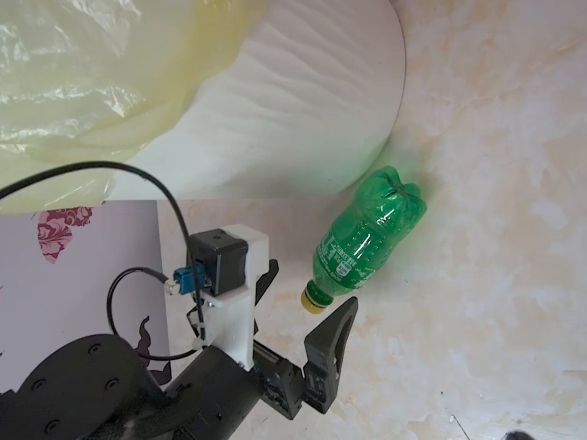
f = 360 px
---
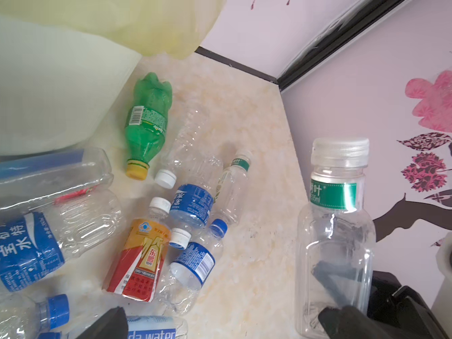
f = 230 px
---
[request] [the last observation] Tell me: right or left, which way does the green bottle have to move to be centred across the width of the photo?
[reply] right
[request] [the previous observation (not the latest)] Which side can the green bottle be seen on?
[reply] right
